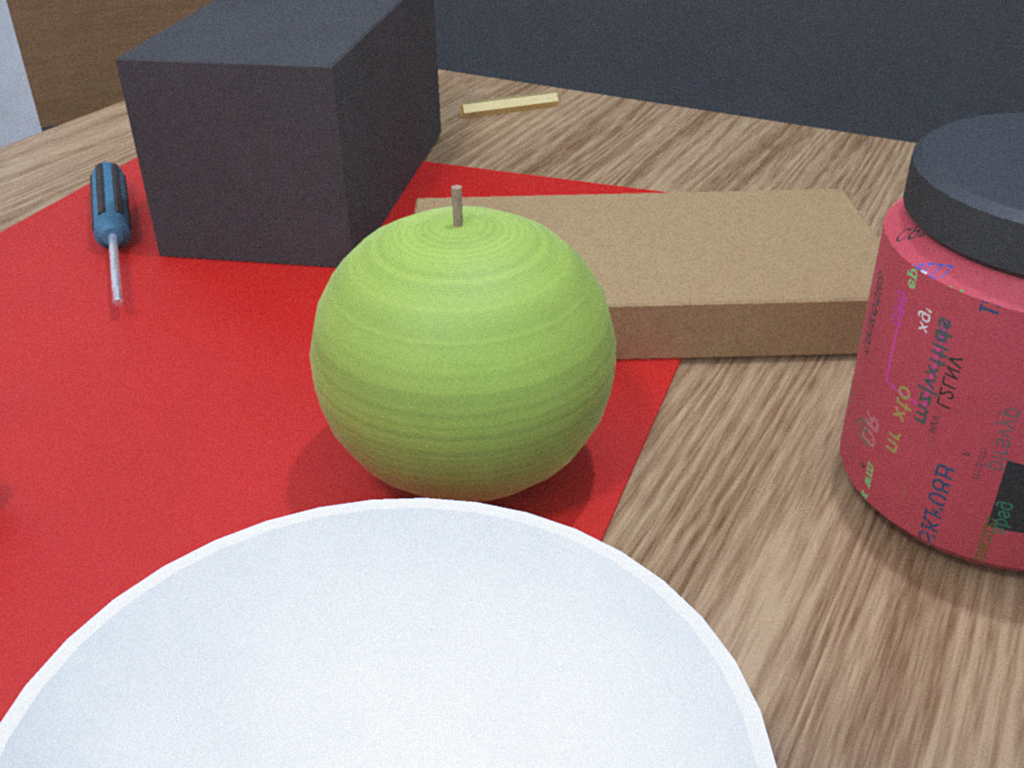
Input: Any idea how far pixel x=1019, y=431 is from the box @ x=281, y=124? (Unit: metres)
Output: 0.266 meters
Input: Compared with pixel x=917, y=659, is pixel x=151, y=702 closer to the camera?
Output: Yes
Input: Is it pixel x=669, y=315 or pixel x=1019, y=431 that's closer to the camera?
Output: Pixel x=1019, y=431
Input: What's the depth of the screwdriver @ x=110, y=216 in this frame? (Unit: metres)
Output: 0.415 meters
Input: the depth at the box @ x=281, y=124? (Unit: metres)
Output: 0.375 meters
